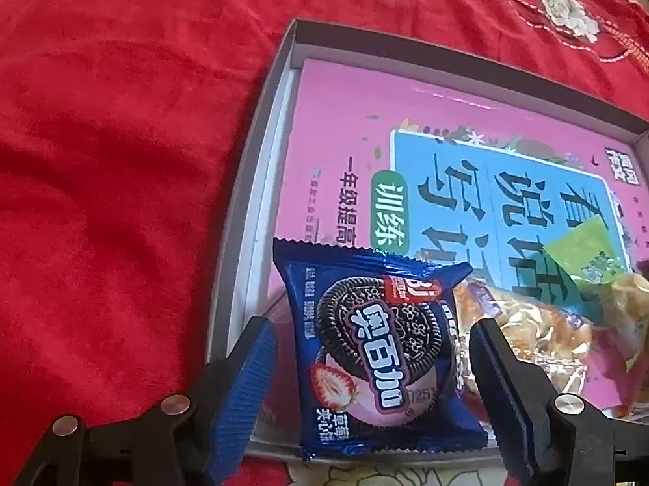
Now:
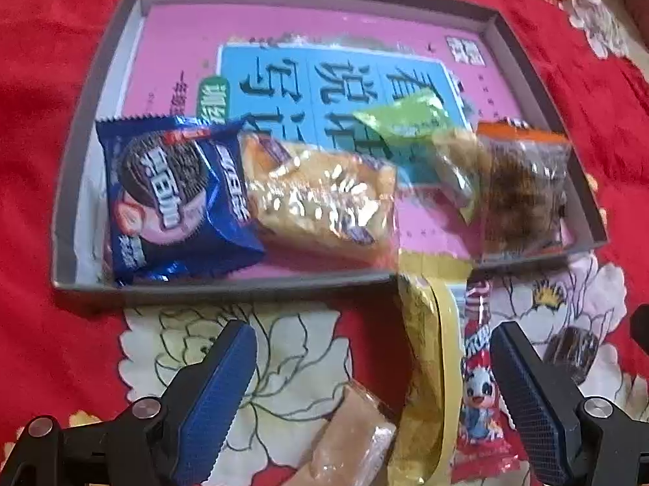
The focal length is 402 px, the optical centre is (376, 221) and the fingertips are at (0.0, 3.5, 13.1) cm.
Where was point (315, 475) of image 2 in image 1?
out of view
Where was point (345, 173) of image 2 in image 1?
[551, 332]
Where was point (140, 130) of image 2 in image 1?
[337, 263]
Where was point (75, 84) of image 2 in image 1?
[213, 148]
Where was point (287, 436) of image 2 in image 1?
out of view
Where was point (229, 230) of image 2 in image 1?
[453, 410]
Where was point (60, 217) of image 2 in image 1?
[214, 352]
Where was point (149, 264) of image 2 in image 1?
[350, 438]
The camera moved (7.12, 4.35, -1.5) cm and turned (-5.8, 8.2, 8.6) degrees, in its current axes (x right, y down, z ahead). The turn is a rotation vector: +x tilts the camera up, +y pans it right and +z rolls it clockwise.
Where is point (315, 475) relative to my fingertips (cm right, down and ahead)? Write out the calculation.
Same point in image 1: out of view, so can't triangulate
Depth ≈ 14.1 cm
Right of the camera ≈ -2.5 cm
Down from the camera ≈ 10.5 cm
Offset = (right, down, depth) − fingertips = (-2.5, 10.5, 14.1) − (0.0, 3.5, 13.1) = (-2.5, 7.0, 1.0) cm
Between the fingers? no
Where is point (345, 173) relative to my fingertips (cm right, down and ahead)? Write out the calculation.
Same point in image 1: (551, 332)
Lens distortion: too large to triangulate
Depth ≈ 18.5 cm
Right of the camera = (x − centre x) × depth ÷ focal length = (345 − 376) × 18.5 ÷ 402 = -1.4 cm
Down from the camera = (y − centre y) × depth ÷ focal length = (173 − 221) × 18.5 ÷ 402 = -2.2 cm
Offset = (right, down, depth) − fingertips = (-1.4, -2.2, 18.5) − (0.0, 3.5, 13.1) = (-1.4, -5.7, 5.4) cm
Between the fingers? no
